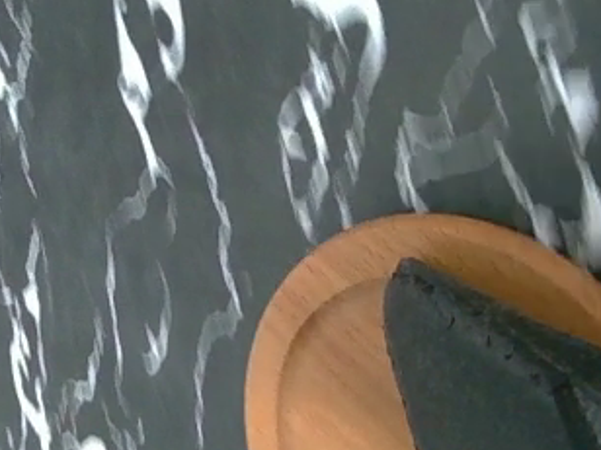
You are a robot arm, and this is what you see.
Tell me: point (201, 162) or point (490, 318), which is nearer the camera?
Point (490, 318).
Who's farther from the camera here, point (283, 361) or point (543, 240)?
Point (283, 361).
Say whether point (176, 349) sits closer to the lens than point (438, 110) does.
Nope.
Please determine how far apart point (201, 162) and point (176, 349) are.
4.9 cm.
